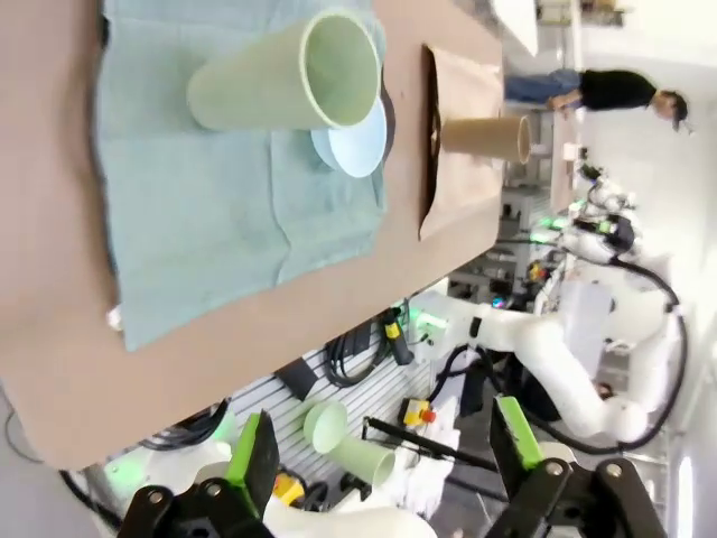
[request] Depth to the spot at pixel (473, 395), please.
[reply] About 2492mm.
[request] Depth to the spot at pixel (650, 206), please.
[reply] About 3432mm.
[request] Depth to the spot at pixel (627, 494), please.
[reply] About 71mm.
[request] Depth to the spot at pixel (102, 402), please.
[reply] About 307mm.
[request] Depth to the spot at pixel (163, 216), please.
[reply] About 333mm.
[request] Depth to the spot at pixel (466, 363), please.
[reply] About 2473mm.
